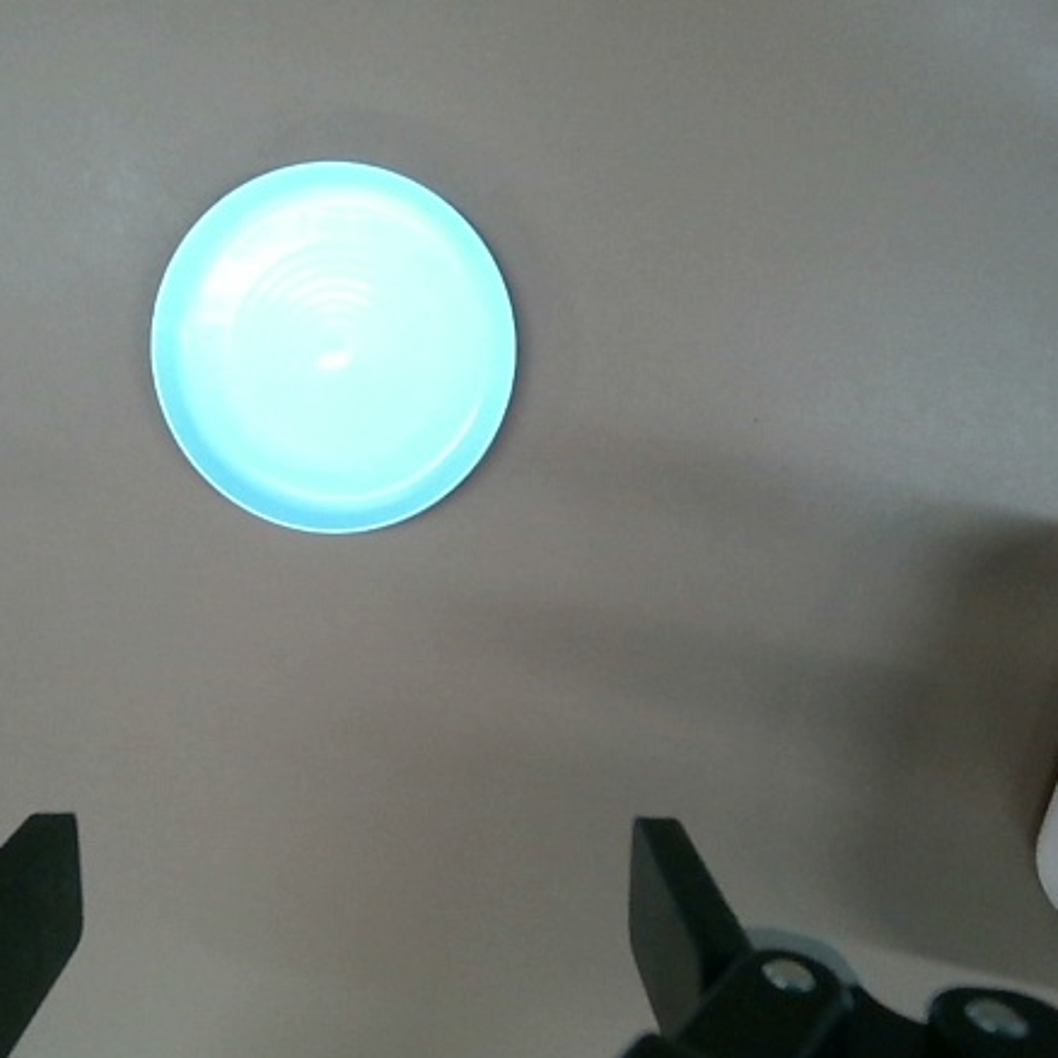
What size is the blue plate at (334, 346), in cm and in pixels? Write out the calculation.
Real size ≈ 18.5 cm
Edge pixels: (203, 216), (464, 478)
Size in the image = √((464 − 203)² + (478 − 216)²) = 370 px
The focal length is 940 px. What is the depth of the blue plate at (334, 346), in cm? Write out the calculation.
Depth = focal length × real size / size in the image = 940 × 18.5 / 370 = 47.0 cm
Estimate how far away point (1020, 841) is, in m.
0.514
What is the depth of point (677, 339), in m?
0.479
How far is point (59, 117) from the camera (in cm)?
47.9
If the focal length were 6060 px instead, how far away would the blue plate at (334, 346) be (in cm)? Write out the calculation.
Depth = focal length × real size / size in the image = 6060 × 18.5 / 370 = 303.0 cm
